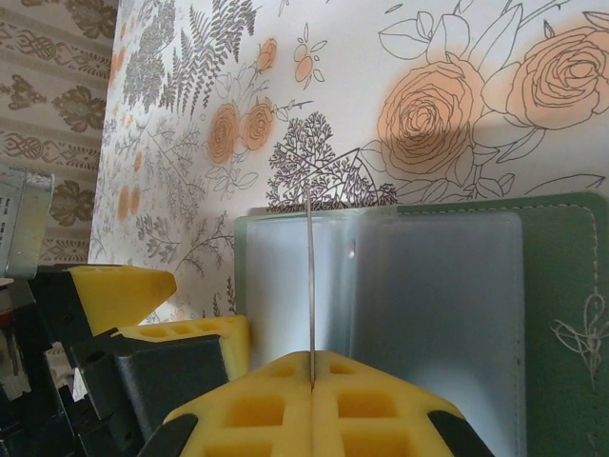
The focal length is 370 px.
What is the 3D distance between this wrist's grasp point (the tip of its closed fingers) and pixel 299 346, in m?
0.070

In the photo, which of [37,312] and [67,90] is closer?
[37,312]

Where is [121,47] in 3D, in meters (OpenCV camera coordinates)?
(-0.238, -0.231, 0.470)

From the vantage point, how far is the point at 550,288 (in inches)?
3.69

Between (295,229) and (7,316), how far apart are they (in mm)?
132

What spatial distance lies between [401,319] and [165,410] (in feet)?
0.293

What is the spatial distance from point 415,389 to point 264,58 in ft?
0.630

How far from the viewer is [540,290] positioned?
0.096m

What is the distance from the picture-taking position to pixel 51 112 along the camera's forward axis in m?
0.528

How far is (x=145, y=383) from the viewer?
12.6 centimetres

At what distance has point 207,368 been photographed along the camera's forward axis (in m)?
0.143

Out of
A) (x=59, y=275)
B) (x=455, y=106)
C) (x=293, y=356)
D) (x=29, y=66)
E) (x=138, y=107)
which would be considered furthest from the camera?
(x=29, y=66)

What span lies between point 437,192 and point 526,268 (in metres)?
0.035

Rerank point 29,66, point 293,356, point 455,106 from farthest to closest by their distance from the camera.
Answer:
point 29,66, point 455,106, point 293,356

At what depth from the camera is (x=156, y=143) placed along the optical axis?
332mm

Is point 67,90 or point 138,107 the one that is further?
point 67,90

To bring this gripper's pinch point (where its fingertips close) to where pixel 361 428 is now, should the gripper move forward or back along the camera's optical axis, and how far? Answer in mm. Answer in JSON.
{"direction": "back", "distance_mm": 34}

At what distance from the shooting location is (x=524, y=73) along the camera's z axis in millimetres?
103

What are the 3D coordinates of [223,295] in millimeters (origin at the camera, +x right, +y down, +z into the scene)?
(-49, 40, 218)

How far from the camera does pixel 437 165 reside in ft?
0.398

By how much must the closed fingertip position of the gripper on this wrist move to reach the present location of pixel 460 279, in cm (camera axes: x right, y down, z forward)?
(4.3, -2.1, 1.5)

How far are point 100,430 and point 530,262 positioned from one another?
0.468ft

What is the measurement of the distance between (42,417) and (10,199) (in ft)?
0.262

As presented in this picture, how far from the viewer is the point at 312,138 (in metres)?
0.170

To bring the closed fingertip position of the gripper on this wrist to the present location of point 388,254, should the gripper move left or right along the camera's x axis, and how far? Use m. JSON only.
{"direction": "right", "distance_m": 0.027}

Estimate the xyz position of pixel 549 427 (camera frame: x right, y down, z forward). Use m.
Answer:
(0.060, 0.049, 0.091)

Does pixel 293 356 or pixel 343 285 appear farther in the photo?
pixel 343 285
